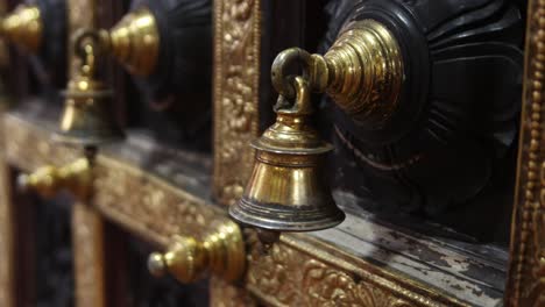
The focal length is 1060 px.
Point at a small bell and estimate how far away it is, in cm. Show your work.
Location: (289, 173)
Edge pixels: (284, 230), (298, 77)
Apparent size = √((298 − 284)² + (230 − 77)²) = 154 px
Real size ≈ 7.6 cm
Distance = focal length × real size ÷ apparent size = 1060 × 7.6 ÷ 154 = 52.3 cm
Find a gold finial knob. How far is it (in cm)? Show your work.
Location: (352, 71)
Edge pixels: (273, 68), (403, 75)
Apparent size = √((403 − 273)² + (75 − 68)²) = 130 px
Real size ≈ 6.9 cm
Distance = focal length × real size ÷ apparent size = 1060 × 6.9 ÷ 130 = 56.3 cm
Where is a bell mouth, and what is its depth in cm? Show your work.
Location: (285, 216)
Edge pixels: (229, 212), (342, 220)
Apparent size = √((342 − 229)² + (220 − 212)²) = 113 px
Real size ≈ 5.6 cm
Distance = focal length × real size ÷ apparent size = 1060 × 5.6 ÷ 113 = 52.5 cm
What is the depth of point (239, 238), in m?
0.689
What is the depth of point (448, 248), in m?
0.585
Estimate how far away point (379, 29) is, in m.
0.570
